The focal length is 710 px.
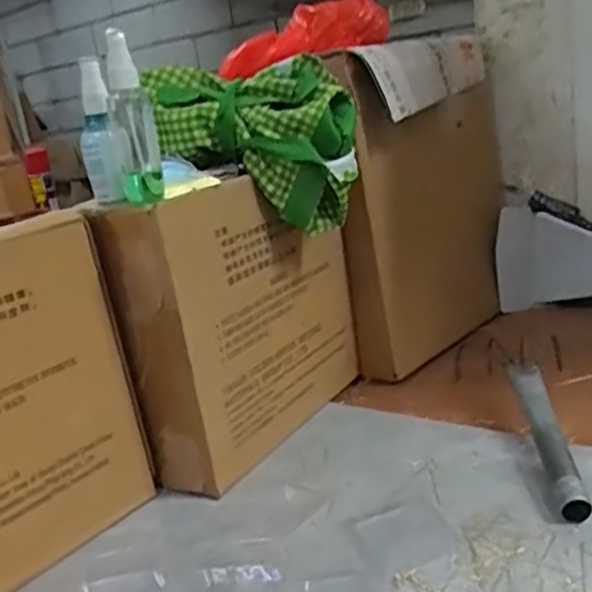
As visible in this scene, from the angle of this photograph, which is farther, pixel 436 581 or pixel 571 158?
pixel 571 158

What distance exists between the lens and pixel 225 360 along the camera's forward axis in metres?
0.66

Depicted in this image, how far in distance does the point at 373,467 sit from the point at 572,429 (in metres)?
0.20

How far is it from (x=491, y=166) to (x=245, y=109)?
46.2cm

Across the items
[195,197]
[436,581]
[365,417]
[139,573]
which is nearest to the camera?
[436,581]

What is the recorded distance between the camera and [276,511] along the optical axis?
0.62 m

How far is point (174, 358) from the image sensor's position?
628 mm

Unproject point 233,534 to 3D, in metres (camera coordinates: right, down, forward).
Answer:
(-0.052, 0.201, 0.602)

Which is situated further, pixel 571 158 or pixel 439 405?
pixel 571 158

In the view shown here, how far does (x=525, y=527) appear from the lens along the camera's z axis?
1.780 feet

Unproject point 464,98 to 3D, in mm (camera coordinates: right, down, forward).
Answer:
(225, -263, 940)

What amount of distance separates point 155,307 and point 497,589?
0.34m

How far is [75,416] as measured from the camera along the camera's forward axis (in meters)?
0.61

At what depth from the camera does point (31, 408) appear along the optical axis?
1.896ft

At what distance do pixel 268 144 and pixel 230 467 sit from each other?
1.011ft

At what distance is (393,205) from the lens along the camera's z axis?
827mm

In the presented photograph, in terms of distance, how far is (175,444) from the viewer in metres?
0.66

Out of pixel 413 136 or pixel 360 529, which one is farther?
pixel 413 136

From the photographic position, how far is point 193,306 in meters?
0.62

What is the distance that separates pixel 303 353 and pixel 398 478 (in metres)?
0.18

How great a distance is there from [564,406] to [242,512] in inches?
13.86

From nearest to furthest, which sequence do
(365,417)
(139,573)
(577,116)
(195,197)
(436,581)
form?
(436,581) < (139,573) < (195,197) < (365,417) < (577,116)

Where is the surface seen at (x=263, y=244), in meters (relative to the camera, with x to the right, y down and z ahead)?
(-0.032, -0.051, 0.699)
